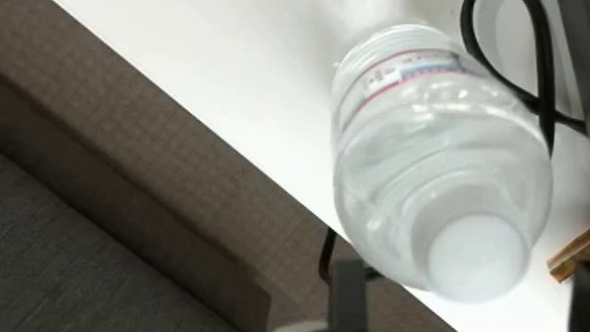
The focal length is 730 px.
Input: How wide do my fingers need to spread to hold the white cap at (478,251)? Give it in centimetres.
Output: About 2.7 cm.
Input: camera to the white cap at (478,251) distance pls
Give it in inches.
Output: It's about 7.4 in away.
